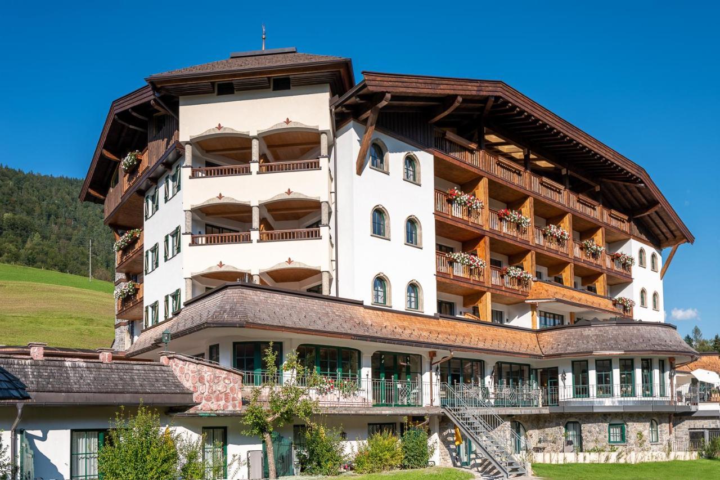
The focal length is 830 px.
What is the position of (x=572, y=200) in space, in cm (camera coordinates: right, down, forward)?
(1212, -225, 4725)

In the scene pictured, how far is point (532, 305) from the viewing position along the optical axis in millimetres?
43062

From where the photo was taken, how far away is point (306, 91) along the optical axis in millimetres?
34188

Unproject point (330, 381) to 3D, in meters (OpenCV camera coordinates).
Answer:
(-1.04, 5.00, 29.23)

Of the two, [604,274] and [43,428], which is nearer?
[43,428]

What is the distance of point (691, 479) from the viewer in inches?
1257

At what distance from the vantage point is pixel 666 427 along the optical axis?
4109cm

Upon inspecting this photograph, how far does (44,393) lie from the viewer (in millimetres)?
21000

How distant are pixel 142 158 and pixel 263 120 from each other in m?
10.3

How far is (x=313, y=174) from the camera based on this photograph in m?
33.5

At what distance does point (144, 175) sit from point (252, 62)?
863cm

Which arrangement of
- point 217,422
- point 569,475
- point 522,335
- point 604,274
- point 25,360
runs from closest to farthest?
point 25,360, point 217,422, point 569,475, point 522,335, point 604,274

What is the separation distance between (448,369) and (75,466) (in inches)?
733

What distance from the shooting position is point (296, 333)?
2850 centimetres

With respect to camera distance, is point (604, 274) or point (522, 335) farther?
point (604, 274)

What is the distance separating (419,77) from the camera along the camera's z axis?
34.5m

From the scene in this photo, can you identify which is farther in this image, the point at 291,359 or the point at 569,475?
the point at 569,475

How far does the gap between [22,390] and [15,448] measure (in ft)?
5.52

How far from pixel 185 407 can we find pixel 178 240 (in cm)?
1236

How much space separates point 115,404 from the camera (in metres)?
22.5

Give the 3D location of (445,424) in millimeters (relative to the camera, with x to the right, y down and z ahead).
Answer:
(3589, 7771, 34875)

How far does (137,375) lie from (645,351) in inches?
981

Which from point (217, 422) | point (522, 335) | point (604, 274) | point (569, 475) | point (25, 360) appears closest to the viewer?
point (25, 360)
